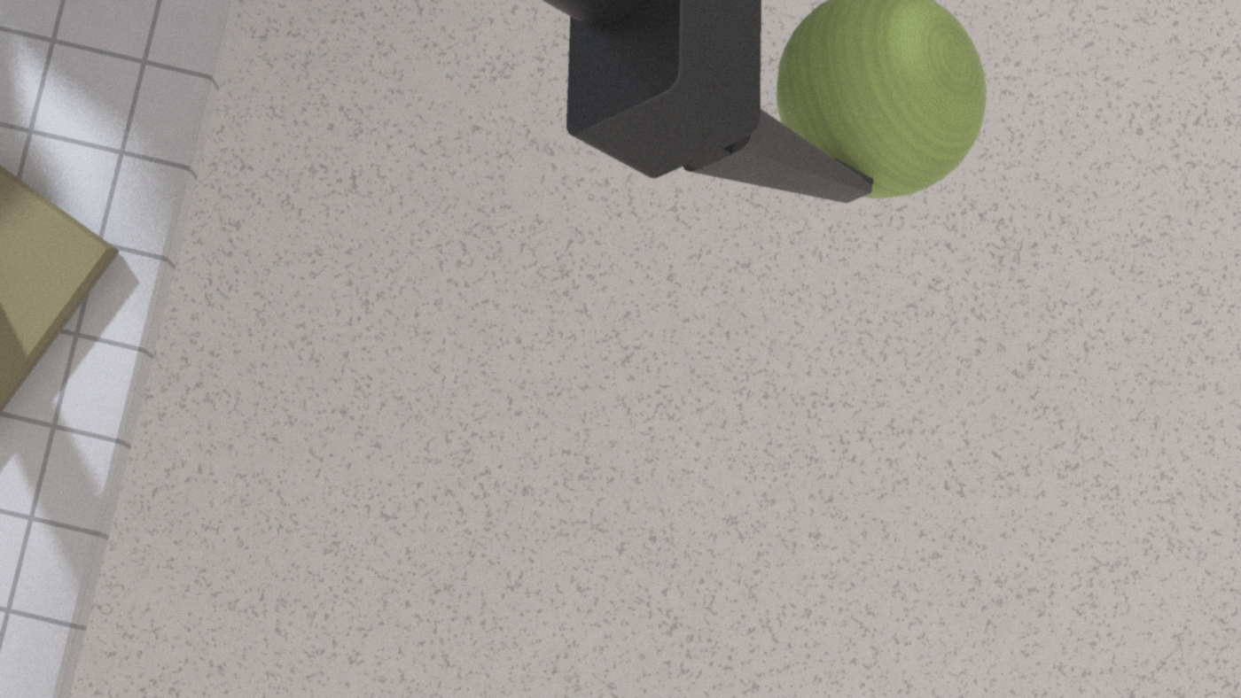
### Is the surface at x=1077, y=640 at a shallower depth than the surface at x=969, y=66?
No

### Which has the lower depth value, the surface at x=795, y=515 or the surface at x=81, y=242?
The surface at x=81, y=242

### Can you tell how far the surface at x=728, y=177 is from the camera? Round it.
Roughly 1.3 meters

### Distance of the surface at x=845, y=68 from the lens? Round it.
Roughly 1.3 meters

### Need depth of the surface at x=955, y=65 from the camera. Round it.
Roughly 1.3 meters

